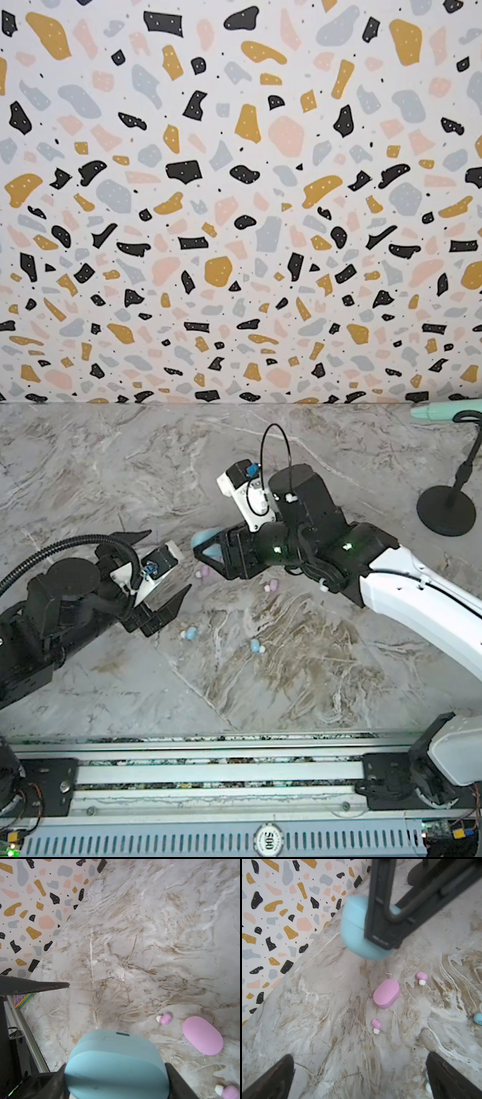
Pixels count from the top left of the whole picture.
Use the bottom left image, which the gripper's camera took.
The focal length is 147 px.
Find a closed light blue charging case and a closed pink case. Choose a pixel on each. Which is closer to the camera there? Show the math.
Closed light blue charging case: at (116, 1071), depth: about 7.8 cm
Closed pink case: at (202, 1036), depth: about 22.3 cm
Compare the depths: 7.8 < 22.3
Closer: closed light blue charging case
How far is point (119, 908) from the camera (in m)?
0.455
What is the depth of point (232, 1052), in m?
0.219
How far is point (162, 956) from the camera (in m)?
0.330
